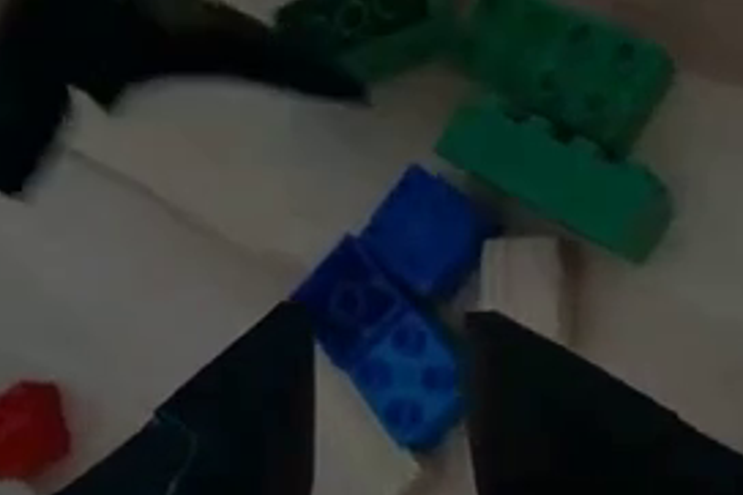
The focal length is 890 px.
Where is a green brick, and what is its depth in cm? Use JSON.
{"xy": [599, 195], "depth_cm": 24.4}
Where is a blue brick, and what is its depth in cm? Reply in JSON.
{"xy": [430, 225], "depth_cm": 28.2}
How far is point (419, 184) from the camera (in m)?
0.29
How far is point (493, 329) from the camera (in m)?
0.10
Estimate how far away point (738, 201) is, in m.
0.25
